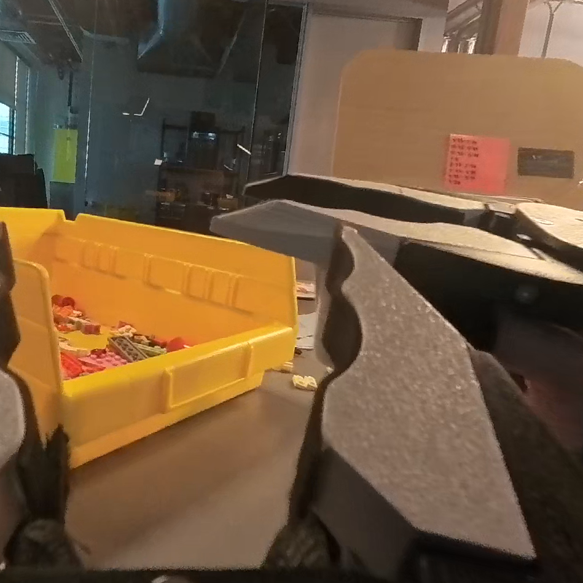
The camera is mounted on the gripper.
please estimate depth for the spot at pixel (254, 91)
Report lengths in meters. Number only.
4.800
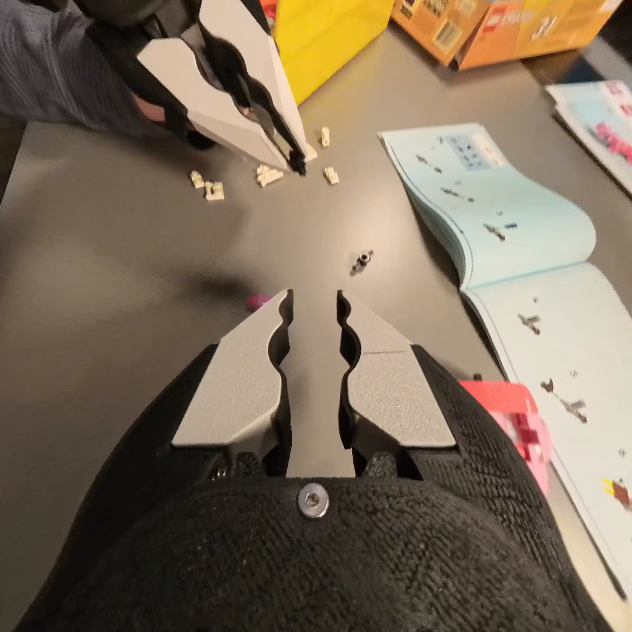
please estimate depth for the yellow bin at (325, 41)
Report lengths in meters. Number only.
0.259
